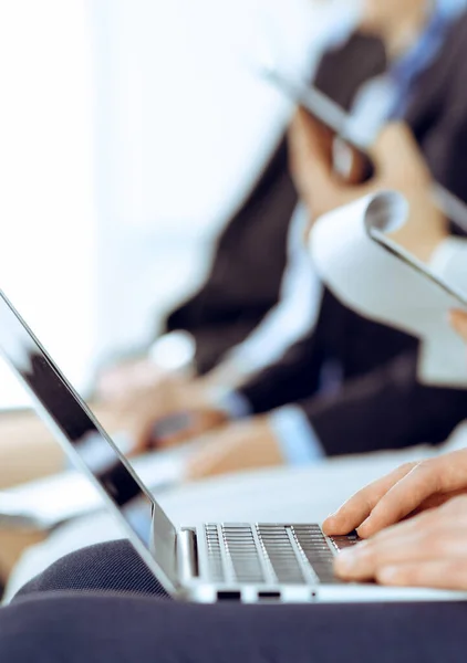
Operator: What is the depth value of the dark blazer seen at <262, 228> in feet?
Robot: 6.9 feet
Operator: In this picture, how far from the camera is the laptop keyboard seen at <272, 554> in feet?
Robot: 2.9 feet
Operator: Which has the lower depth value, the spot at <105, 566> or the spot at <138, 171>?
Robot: the spot at <105, 566>
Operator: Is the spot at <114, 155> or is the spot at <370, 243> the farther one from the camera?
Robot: the spot at <114, 155>
